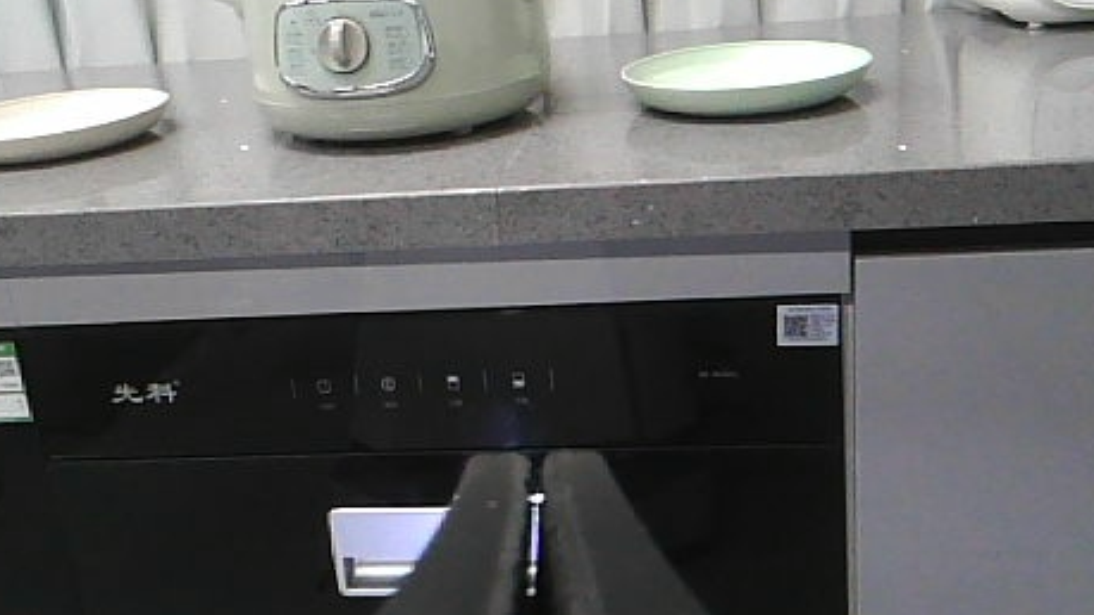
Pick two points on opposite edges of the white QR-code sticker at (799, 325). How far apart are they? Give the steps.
Real span ≈ 3.9 cm
Opposite edges: (778, 325), (837, 325)
Apparent span = 837 − 778 = 59 px
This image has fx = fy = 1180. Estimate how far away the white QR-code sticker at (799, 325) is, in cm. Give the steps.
Depth = focal length × real span ÷ apparent span = 1180 × 3.9 ÷ 59 = 78.0 cm
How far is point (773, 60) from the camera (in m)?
1.02
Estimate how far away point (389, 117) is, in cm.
87.2
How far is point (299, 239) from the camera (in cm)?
79.5
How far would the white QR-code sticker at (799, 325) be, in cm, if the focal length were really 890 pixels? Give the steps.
Depth = focal length × real span ÷ apparent span = 890 × 3.9 ÷ 59 = 58.8 cm
